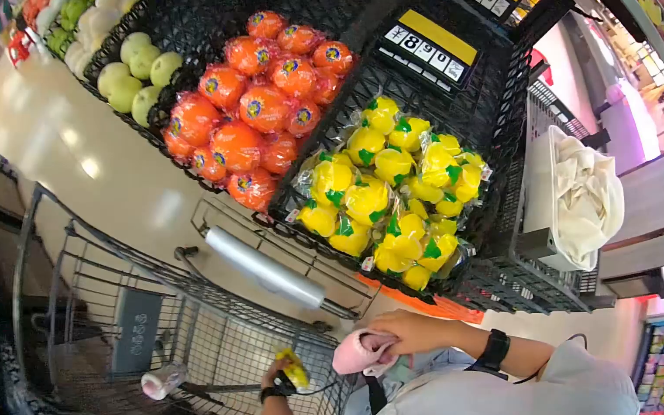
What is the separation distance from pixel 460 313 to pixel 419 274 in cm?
68.4

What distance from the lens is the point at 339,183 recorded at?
0.414m

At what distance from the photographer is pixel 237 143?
0.384 m

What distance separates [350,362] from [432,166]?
338mm

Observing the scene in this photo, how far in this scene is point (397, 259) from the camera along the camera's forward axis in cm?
44.1

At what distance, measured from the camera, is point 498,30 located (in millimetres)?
530

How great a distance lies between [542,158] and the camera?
1.668ft

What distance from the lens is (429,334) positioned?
1.098 feet

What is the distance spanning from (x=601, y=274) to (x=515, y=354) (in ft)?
1.535

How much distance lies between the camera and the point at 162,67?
44.0 cm

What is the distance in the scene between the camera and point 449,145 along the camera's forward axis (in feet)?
1.539

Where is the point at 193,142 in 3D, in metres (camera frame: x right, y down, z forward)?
(-0.237, -0.106, 0.403)

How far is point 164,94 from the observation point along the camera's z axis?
1.308 ft

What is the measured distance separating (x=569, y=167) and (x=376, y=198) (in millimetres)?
419

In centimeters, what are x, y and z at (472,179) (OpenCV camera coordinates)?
(24.5, -4.8, 42.2)

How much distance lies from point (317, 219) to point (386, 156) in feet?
0.532

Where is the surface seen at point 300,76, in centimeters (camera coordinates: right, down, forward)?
(-5.4, -21.1, 39.7)

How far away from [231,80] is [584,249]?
28.82 inches
